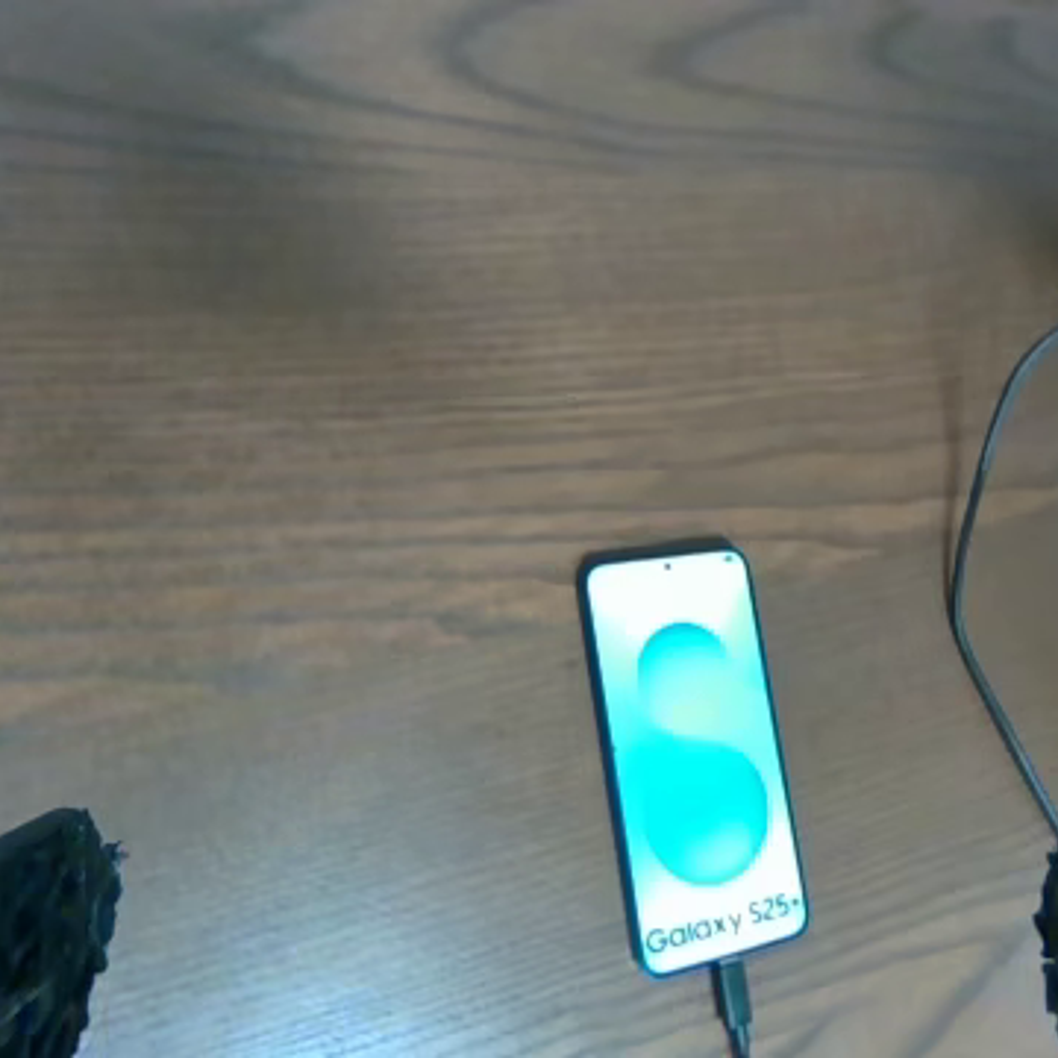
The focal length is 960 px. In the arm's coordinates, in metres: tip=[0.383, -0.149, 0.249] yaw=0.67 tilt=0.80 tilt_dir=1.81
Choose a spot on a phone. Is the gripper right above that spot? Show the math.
Phone: at (668, 598)
Where the gripper would land: (284, 799)
Gap right in the picture ≈ 0.140 m
Gap up in the picture ≈ 0.079 m
Picture right, in the arm's axes = (cos(yaw), sin(yaw)) = (cos(0.67), sin(0.67)) = (0.784, 0.621)
Picture up, in the arm's axes = (-sin(yaw), cos(yaw)) = (-0.621, 0.784)
Move = gap right * picture right + gap up * picture up = 0.140 * (0.784, 0.621) + 0.079 * (-0.621, 0.784) = (0.061, 0.149) m
Goal = tip + move = (0.383, -0.149) + (0.061, 0.149) = (0.444, 0.000) m
Distance to move = sqrt(0.061^2 + 0.149^2) = 0.161 m
Lined up (within 0.02 m)? 0.161 >= 0.02, so no
